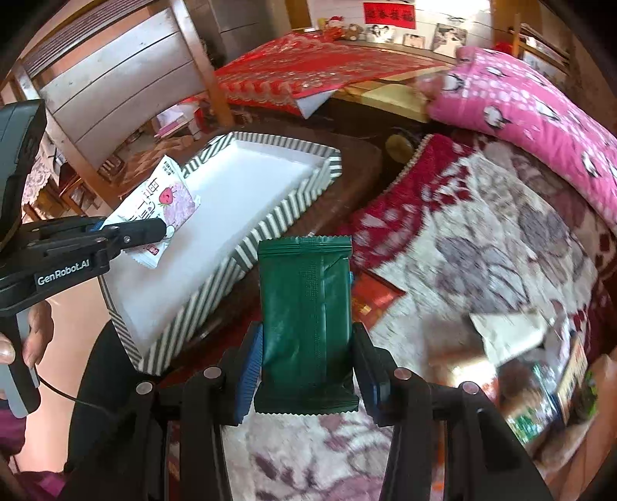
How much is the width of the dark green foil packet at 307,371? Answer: 4.3 centimeters
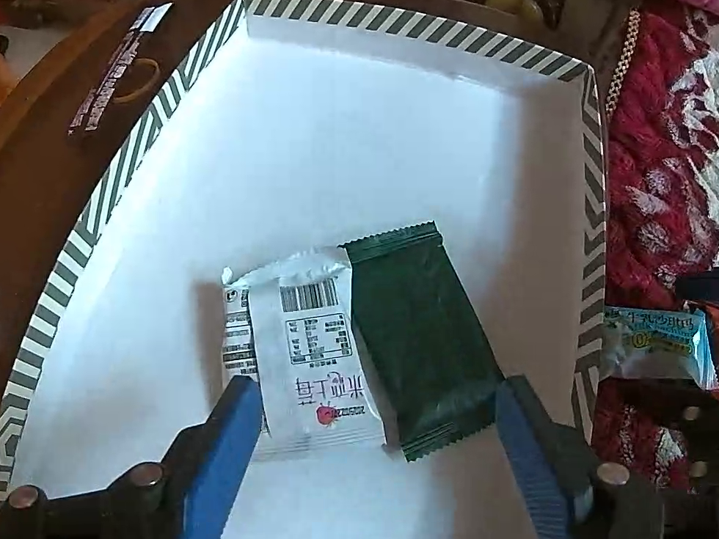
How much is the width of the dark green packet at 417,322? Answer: 4.8 centimeters
